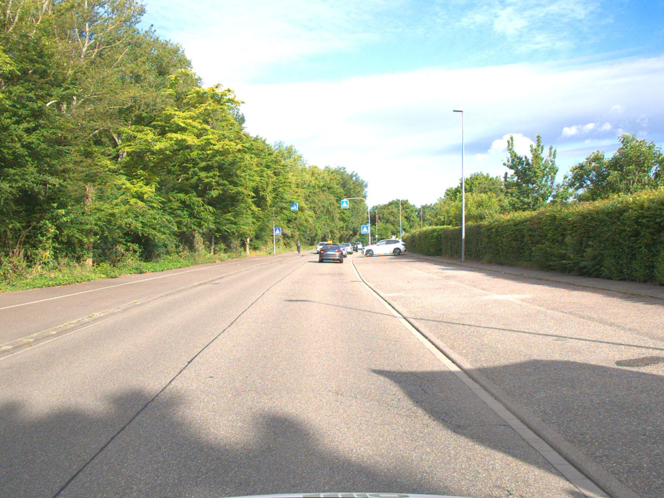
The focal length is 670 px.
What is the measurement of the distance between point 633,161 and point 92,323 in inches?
719

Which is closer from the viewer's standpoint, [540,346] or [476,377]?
[476,377]

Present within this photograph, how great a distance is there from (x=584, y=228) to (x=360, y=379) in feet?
54.6

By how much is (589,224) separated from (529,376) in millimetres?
15366

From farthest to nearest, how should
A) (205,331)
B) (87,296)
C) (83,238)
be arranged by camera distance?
(83,238)
(87,296)
(205,331)

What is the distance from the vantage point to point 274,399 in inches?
267

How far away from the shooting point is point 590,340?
9656mm

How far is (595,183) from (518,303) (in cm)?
1185

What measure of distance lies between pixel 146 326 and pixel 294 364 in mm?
5986

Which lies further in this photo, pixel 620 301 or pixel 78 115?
pixel 78 115

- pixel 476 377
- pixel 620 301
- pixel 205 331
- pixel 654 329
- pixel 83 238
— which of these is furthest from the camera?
pixel 83 238

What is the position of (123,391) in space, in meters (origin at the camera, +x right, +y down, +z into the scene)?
(-2.31, 1.50, 7.38)

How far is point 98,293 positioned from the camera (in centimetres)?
2129

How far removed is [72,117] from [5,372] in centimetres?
1780

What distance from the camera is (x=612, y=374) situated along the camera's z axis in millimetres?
7531

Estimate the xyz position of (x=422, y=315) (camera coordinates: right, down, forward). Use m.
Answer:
(1.87, 1.30, 13.91)

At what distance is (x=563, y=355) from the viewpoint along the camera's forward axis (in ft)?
28.6

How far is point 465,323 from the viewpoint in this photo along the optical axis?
12298mm

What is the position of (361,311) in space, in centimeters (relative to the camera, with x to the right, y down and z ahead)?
(67, 134, 1501)

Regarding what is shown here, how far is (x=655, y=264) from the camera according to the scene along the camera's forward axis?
1796cm

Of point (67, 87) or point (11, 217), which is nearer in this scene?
point (67, 87)

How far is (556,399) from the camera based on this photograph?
6.61m

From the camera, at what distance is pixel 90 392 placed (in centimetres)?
733
